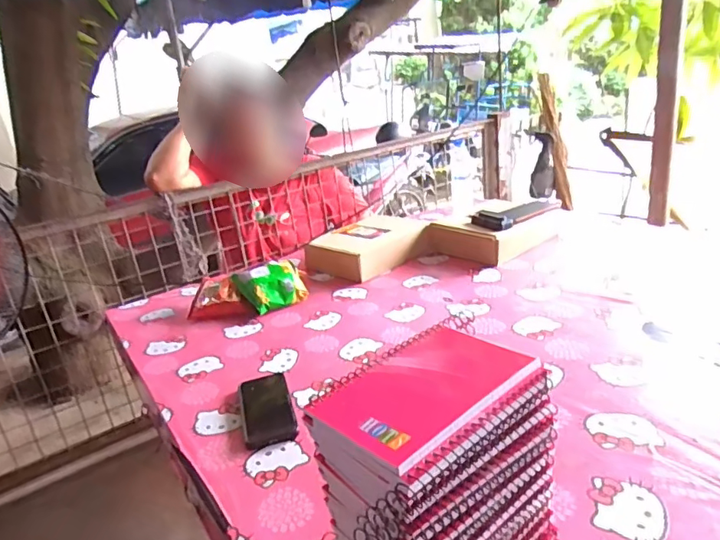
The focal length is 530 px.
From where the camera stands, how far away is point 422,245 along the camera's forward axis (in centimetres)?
135.8

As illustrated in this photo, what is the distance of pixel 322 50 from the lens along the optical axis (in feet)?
7.671

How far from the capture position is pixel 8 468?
4.140ft

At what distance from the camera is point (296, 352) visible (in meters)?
0.956

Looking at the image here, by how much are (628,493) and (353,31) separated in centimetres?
230.2

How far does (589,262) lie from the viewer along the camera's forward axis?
119.5cm

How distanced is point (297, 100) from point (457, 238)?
1300mm

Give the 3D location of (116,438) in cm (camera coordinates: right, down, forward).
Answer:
(-65.1, 45.1, 139.4)

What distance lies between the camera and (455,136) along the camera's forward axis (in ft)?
6.081

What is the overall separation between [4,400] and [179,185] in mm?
648

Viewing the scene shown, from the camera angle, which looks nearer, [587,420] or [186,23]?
[587,420]

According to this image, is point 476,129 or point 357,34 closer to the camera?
point 476,129

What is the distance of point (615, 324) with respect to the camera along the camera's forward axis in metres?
0.929

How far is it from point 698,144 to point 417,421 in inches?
74.71

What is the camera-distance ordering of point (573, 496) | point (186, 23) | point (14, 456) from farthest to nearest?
1. point (186, 23)
2. point (14, 456)
3. point (573, 496)

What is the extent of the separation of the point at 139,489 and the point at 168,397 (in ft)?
2.588

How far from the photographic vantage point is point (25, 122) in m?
2.099

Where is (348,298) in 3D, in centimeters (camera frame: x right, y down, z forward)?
(-2.7, 6.2, 115.7)

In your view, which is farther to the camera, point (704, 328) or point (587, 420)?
point (704, 328)

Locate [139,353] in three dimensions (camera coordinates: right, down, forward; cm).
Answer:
(-43.9, 16.7, 104.1)

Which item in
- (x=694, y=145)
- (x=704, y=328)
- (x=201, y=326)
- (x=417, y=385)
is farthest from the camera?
(x=694, y=145)

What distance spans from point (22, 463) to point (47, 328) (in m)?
0.351

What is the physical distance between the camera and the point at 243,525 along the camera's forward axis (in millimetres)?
591
